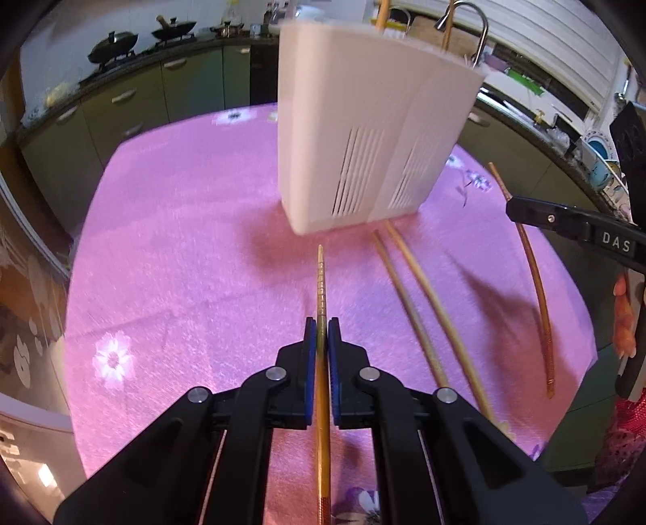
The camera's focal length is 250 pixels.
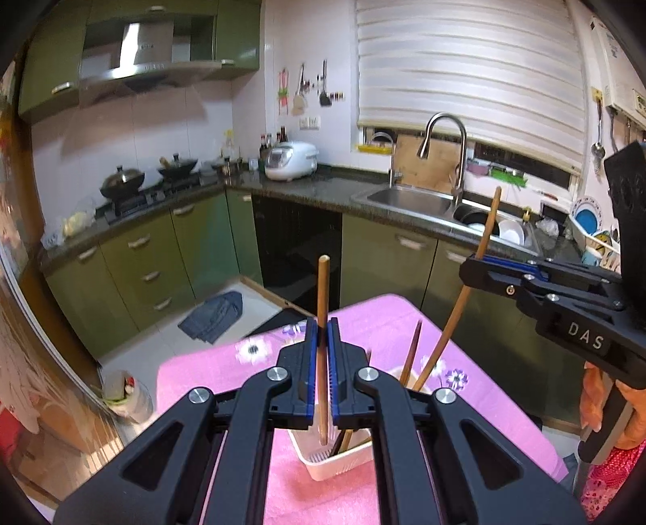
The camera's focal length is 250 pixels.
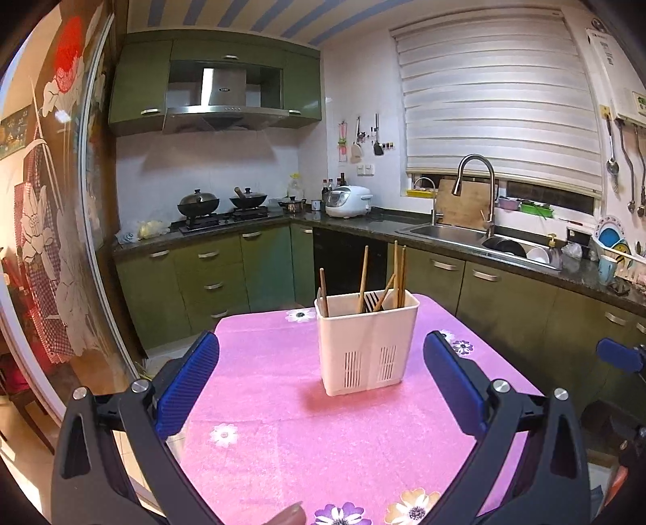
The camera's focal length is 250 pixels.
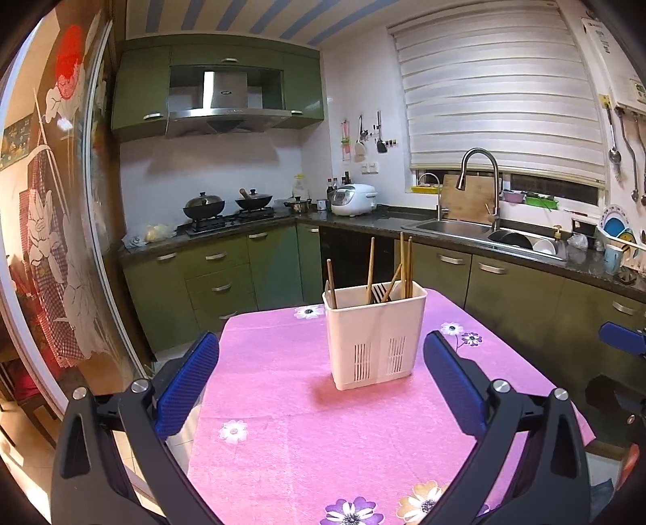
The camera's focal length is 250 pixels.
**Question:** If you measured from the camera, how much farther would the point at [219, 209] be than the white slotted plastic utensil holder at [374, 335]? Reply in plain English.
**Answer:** Close to 132.5 cm.

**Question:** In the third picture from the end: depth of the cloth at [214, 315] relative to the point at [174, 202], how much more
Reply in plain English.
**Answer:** 33.0 cm.

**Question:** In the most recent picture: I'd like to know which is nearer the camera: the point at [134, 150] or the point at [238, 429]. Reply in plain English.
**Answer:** Pretty sure it's the point at [238, 429].

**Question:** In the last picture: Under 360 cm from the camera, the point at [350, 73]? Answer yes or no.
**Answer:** yes

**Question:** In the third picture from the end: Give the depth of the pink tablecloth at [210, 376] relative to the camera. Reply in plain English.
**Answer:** The depth is 39.8 cm.

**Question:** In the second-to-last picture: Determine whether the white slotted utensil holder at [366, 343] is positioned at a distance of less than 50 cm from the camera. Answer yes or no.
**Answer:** yes

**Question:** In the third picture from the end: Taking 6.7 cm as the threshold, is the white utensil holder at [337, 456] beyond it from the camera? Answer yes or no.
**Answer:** yes

